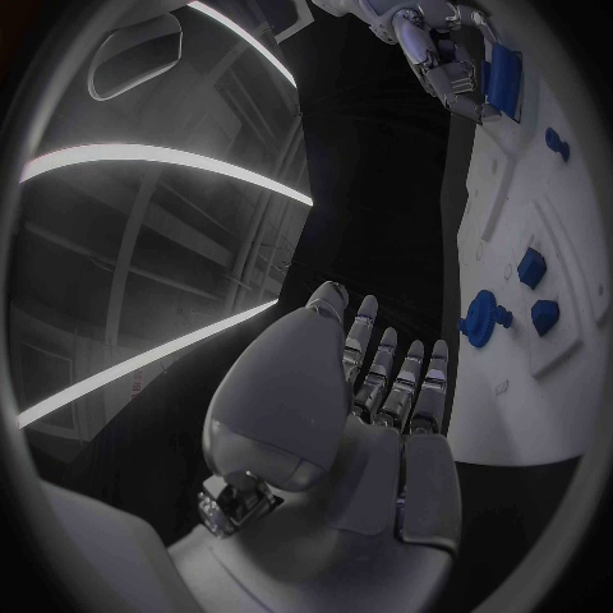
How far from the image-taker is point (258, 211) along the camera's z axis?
8.925 feet
